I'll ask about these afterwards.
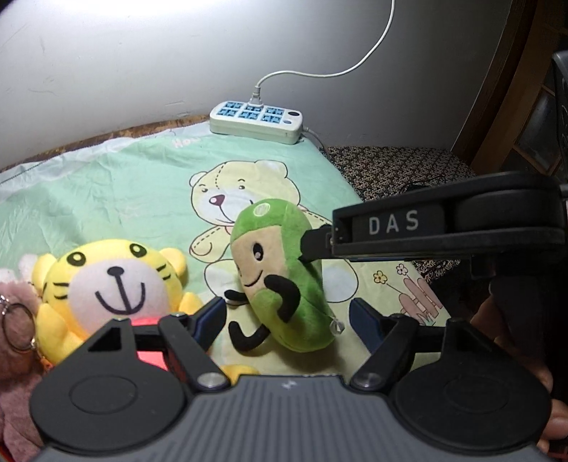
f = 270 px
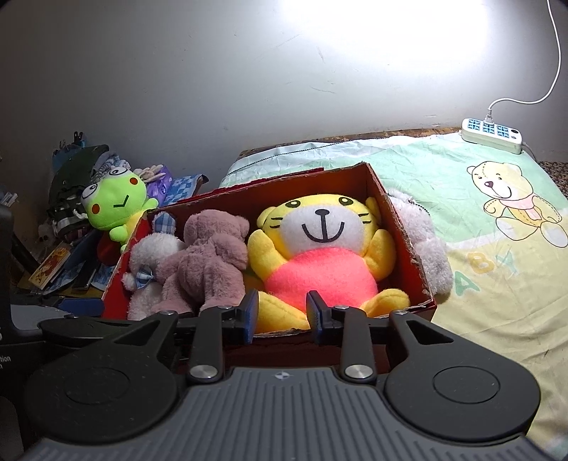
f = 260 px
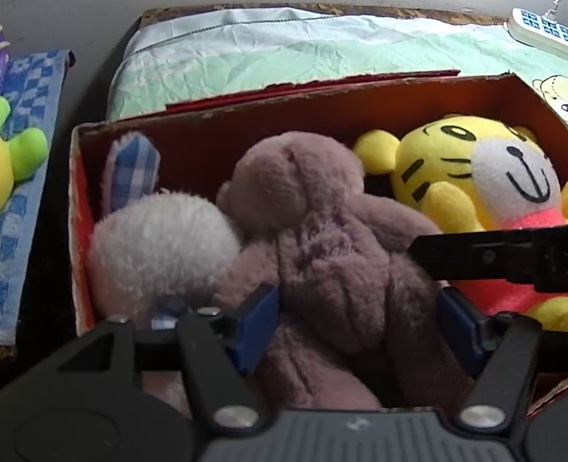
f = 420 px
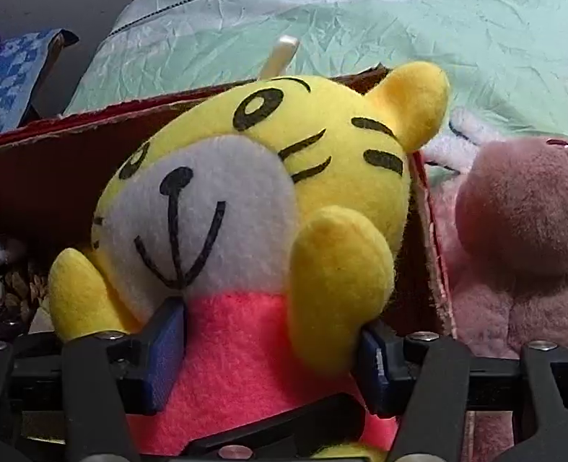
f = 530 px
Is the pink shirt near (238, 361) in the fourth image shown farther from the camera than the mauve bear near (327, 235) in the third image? No.
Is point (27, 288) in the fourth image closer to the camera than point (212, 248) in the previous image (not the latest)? No.
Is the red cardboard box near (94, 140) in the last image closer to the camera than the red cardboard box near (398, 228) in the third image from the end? No.
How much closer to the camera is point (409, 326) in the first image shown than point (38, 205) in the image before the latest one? 251 millimetres.
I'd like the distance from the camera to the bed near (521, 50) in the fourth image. 396 millimetres.
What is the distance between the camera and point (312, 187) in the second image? 302 millimetres.
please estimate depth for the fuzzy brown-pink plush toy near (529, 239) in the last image 183 millimetres.
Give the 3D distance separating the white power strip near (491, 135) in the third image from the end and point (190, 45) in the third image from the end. 781 millimetres.
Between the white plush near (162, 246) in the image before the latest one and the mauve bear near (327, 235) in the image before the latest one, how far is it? 64 millimetres.
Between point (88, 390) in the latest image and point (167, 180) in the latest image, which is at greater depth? Point (167, 180) in the latest image.
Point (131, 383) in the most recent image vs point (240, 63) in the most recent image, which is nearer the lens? Point (131, 383) in the most recent image.
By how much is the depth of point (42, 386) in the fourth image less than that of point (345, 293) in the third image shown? 68 millimetres.
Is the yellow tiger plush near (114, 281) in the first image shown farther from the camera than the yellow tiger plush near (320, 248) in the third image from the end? No.
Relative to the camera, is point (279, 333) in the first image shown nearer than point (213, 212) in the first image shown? Yes.
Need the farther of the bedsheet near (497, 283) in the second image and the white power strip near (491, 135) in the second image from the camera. The white power strip.
